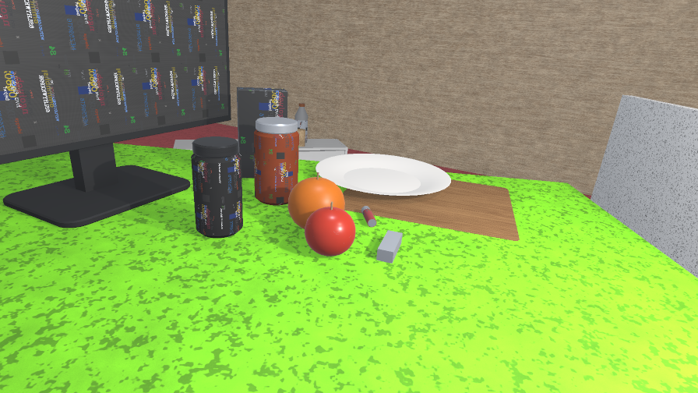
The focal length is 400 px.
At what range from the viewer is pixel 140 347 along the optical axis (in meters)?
0.347

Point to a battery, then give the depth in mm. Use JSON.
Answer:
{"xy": [368, 216], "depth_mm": 611}

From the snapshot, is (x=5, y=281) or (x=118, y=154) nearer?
(x=5, y=281)

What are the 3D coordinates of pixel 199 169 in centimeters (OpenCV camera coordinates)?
(-18.5, -3.3, 50.3)

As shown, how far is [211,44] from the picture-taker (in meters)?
0.778

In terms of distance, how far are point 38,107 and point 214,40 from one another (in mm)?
344

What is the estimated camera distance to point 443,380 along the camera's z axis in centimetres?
33.6

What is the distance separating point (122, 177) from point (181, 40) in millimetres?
262

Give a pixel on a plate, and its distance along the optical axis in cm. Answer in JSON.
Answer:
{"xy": [383, 174], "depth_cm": 84.6}

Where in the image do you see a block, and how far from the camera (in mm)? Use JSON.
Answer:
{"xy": [389, 246], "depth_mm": 518}

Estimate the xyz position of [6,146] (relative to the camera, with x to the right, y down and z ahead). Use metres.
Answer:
(-0.434, -0.064, 0.513)

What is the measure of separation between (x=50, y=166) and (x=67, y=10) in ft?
1.122

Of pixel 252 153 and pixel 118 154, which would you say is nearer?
pixel 252 153

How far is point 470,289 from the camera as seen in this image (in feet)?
1.535

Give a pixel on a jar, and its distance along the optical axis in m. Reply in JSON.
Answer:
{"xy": [217, 186], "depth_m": 0.509}

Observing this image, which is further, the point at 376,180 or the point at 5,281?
the point at 376,180

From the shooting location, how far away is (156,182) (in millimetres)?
689

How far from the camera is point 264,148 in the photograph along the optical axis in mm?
622

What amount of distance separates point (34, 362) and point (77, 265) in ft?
0.507

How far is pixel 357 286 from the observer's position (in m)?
0.457

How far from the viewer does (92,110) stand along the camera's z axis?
0.600m
